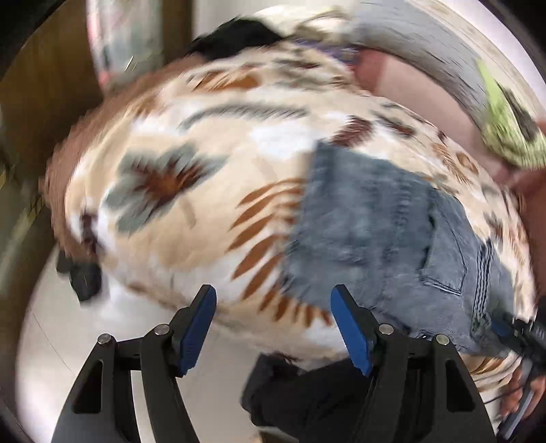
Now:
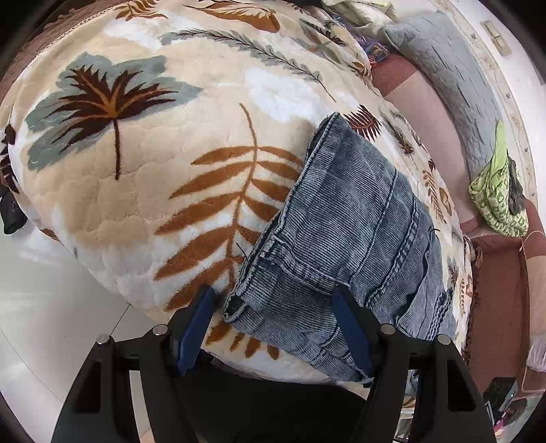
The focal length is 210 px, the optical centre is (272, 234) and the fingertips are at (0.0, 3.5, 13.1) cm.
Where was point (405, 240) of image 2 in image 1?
[401, 206]
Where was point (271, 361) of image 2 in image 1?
[327, 329]
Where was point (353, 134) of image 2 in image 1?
[335, 149]
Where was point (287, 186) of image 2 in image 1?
[301, 200]
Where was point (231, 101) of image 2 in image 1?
[250, 157]
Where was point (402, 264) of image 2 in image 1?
[406, 225]
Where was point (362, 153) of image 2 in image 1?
[346, 159]
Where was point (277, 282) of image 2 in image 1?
[308, 256]
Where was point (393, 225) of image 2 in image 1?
[387, 198]
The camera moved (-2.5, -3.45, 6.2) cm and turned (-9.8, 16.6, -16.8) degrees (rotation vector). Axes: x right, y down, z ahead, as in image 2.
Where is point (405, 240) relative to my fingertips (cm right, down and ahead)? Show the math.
Same point in image 1: (401, 206)
Lens distortion: large, but it has little effect on this depth
Corrected for the turn = (401, 206) rotated by (9.8, -16.6, 16.8) degrees = (338, 201)
Shift in x = 338 − 405 = -67 px
Pixels from centre = 338 − 272 = 66 px
Depth = (focal length × move right − pixels from centre × move ahead) / shift = (210 × (-2.5) − 66 × 6.2) / (-67) = (-525 − 409.2) / (-67) = -934.2 / (-67) = 13.9 cm
Right of the camera ≈ 10.4 cm
Down from the camera ≈ 0.5 cm
Offset = (right, down, depth) − fingertips = (10.4, 0.5, 13.9) − (0.0, 3.5, 13.1) = (10.4, -3.0, 0.8) cm
Between the fingers? no
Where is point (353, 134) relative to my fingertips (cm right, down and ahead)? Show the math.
Same point in image 1: (335, 149)
Lens distortion: large, but it has little effect on this depth
Corrected for the turn = (335, 149) rotated by (9.8, -16.6, 16.8) degrees = (303, 125)
Shift in x = 303 − 353 = -50 px
Pixels from centre = 303 − 272 = 31 px
Depth = (focal length × move right − pixels from centre × move ahead) / shift = (210 × (-2.5) − 31 × 6.2) / (-50) = (-525 − 192.2) / (-50) = -717.2 / (-50) = 14.3 cm
Right of the camera ≈ 6.4 cm
Down from the camera ≈ -7.9 cm
Offset = (right, down, depth) − fingertips = (6.4, -7.9, 14.3) − (0.0, 3.5, 13.1) = (6.4, -11.4, 1.2) cm
Between the fingers? no
